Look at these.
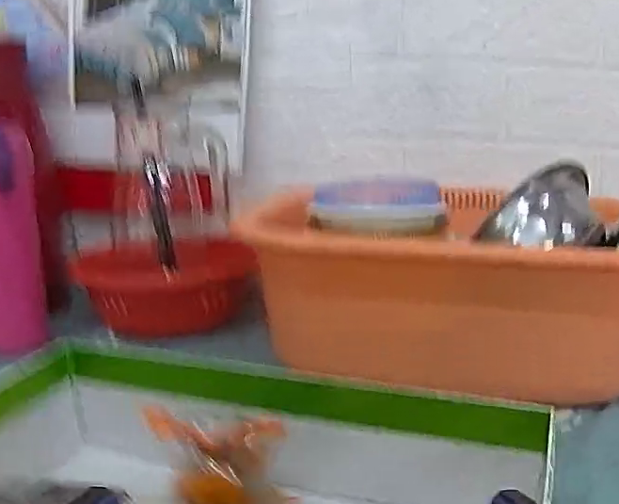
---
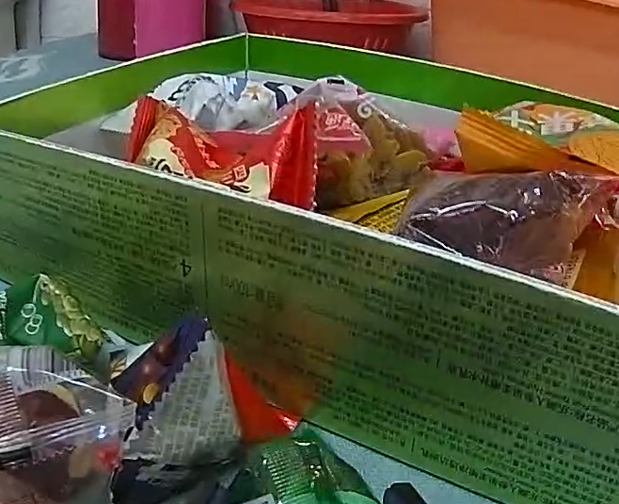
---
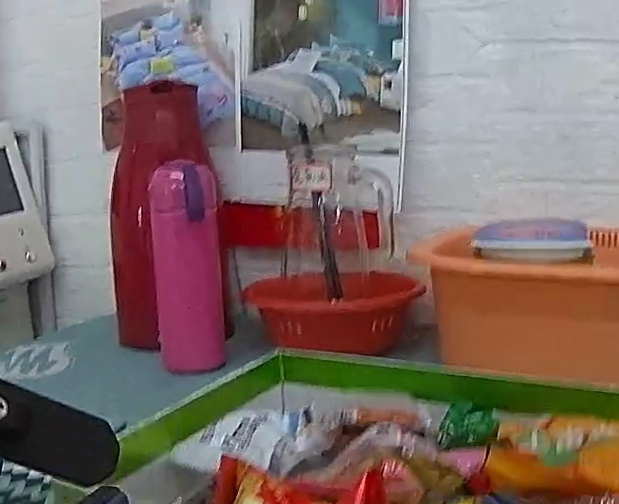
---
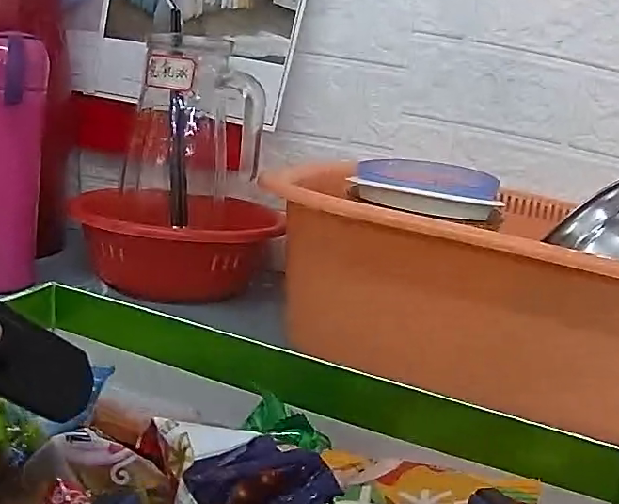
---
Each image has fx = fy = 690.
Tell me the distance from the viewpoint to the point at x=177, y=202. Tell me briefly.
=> Looks like 581 millimeters.
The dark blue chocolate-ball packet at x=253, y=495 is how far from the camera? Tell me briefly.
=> 156 millimeters or so.
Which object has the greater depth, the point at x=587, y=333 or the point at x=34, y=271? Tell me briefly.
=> The farther one is the point at x=34, y=271.
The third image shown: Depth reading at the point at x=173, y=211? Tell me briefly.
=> Roughly 622 millimeters.
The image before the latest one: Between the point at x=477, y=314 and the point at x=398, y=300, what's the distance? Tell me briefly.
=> 138 millimeters
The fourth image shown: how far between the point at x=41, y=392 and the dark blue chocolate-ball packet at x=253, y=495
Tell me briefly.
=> About 55 millimeters, straight-line.
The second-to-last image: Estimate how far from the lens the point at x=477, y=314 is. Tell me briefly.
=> About 513 millimeters from the camera.
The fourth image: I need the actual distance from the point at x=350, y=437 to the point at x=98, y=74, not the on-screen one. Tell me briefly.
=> Around 494 millimeters, point to point.
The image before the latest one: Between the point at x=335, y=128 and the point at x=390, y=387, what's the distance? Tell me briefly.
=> Around 396 millimeters, point to point.
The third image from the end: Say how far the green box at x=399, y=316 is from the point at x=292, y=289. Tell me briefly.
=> Roughly 31 millimeters.
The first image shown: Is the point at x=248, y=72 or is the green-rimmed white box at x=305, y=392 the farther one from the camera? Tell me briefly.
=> That would be the point at x=248, y=72.
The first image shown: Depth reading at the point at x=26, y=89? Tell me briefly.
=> It's 651 millimeters away.
